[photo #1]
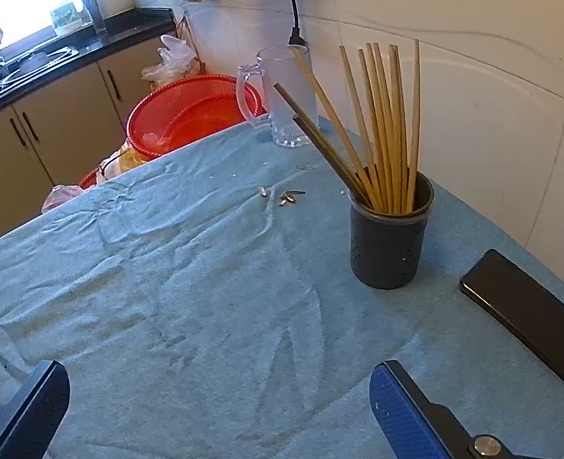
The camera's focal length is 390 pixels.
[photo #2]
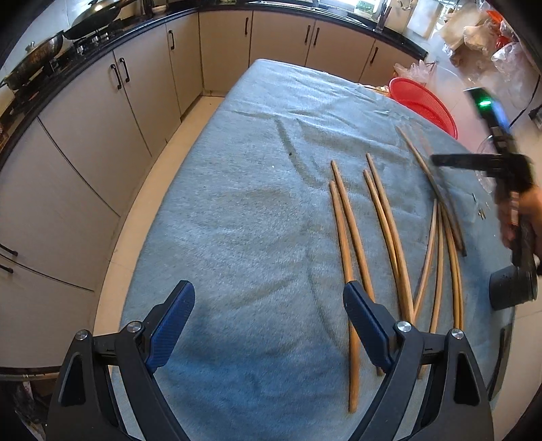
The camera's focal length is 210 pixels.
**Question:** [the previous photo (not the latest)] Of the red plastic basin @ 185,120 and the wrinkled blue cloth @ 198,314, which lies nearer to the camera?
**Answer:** the wrinkled blue cloth

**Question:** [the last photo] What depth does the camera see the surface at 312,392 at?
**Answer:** 133 mm

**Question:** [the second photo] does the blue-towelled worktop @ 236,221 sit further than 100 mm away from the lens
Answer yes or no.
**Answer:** yes

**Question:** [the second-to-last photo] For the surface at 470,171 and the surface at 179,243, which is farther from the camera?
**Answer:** the surface at 470,171

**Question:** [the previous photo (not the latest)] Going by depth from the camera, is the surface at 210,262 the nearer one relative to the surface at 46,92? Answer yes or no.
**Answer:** yes

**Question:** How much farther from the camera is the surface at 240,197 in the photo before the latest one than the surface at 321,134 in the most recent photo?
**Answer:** 270 mm

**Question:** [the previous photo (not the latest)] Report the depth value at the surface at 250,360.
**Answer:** 340 mm

